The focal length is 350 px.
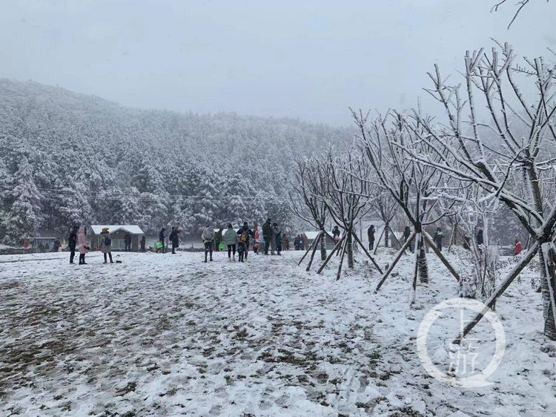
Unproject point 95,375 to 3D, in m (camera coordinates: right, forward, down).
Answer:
(-2.54, 4.81, 2.33)

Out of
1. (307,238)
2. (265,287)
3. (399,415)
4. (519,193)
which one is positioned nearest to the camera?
(399,415)

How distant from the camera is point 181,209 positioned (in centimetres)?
5919

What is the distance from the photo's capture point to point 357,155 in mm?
13906

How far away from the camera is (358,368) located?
194 inches

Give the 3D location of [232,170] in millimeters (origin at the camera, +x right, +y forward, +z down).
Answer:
(-9216, 69875, -7717)

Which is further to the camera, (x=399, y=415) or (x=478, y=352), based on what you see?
(x=478, y=352)

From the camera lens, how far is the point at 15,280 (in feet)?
42.6

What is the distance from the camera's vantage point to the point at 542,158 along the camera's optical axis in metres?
8.59

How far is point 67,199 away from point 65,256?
29.7 m

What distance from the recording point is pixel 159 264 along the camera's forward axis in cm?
1703

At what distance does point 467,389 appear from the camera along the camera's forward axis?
4281 mm

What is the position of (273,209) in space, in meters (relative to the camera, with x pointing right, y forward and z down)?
(-0.72, 60.81, 0.20)

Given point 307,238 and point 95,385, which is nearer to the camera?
point 95,385

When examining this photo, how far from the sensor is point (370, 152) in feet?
30.1

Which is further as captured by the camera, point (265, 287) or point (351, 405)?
point (265, 287)

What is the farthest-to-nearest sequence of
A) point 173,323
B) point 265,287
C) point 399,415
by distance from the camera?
point 265,287 → point 173,323 → point 399,415

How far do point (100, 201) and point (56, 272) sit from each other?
43413mm

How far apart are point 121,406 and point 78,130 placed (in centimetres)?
8057

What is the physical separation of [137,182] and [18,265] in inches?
1825

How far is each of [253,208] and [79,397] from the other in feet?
181

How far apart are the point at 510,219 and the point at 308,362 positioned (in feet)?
220

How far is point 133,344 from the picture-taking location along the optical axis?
19.8 ft
